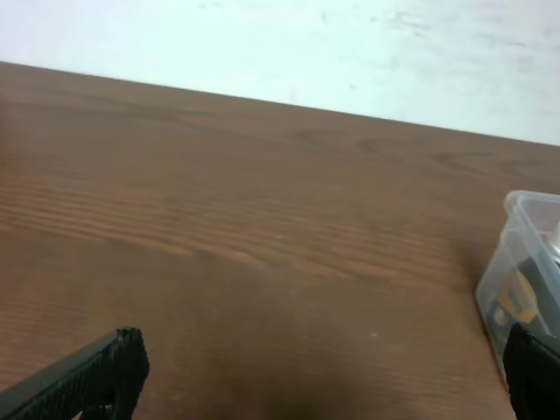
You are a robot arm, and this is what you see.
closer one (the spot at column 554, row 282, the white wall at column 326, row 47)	the spot at column 554, row 282
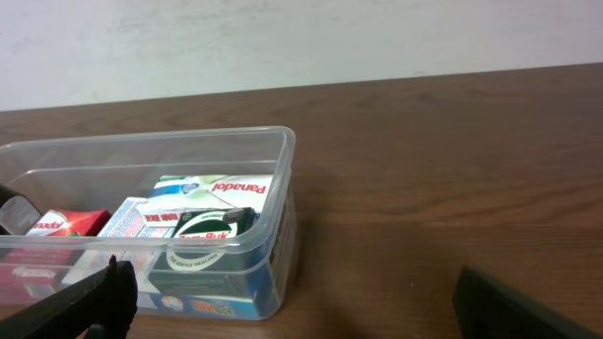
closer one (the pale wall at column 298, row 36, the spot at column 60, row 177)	the spot at column 60, row 177
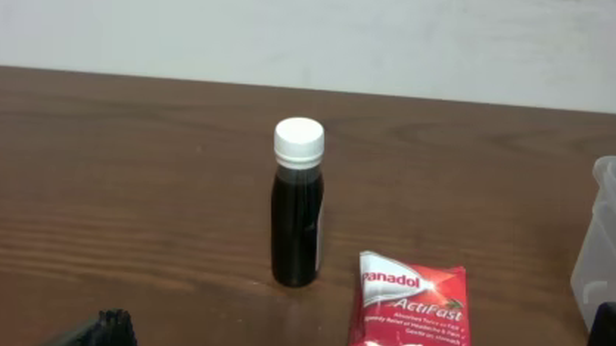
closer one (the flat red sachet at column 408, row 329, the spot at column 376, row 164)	the flat red sachet at column 408, row 329
